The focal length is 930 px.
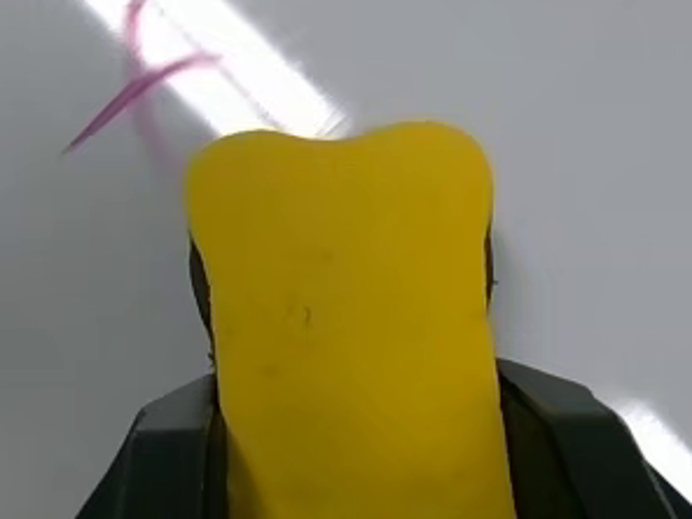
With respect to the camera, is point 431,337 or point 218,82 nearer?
point 431,337

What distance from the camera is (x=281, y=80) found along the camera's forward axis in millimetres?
131

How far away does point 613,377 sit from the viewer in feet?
0.39

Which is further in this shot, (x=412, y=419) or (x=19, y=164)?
(x=19, y=164)

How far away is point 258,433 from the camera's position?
0.09 metres

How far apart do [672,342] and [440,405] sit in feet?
0.15

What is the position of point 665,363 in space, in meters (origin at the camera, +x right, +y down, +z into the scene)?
(0.040, 0.013, 0.120)

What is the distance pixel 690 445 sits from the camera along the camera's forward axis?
0.387 feet

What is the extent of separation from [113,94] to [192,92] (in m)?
0.01

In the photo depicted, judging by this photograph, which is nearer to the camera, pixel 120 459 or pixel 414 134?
pixel 120 459

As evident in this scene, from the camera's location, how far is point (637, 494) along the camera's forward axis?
73 mm

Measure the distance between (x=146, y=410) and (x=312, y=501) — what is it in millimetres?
18

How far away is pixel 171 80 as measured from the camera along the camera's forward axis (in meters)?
0.13

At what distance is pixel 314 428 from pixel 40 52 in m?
0.08

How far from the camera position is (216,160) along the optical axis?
0.326ft

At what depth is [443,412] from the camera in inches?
3.42

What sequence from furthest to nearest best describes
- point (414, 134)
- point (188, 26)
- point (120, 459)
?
point (188, 26) → point (414, 134) → point (120, 459)

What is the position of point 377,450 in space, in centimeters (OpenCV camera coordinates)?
(0.3, 1.8, 8.5)

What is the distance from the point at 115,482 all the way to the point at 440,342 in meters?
0.03

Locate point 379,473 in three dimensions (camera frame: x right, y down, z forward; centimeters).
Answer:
(0.3, 2.0, 8.4)

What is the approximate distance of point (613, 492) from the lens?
0.240ft

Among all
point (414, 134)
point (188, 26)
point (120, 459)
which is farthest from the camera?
point (188, 26)

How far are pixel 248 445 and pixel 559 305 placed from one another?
2.09 inches
